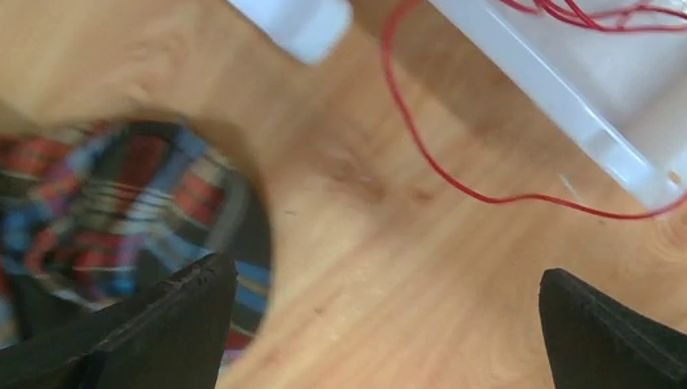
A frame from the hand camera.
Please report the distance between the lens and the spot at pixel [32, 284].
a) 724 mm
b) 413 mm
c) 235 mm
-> c) 235 mm
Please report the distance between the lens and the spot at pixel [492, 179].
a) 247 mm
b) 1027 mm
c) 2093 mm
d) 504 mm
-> a) 247 mm
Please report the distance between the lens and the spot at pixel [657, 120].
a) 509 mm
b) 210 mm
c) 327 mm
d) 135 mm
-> b) 210 mm
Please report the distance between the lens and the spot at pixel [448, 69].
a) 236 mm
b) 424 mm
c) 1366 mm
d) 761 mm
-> a) 236 mm
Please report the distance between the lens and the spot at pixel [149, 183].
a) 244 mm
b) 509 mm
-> a) 244 mm
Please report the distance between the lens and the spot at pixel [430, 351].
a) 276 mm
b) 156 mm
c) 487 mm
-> a) 276 mm
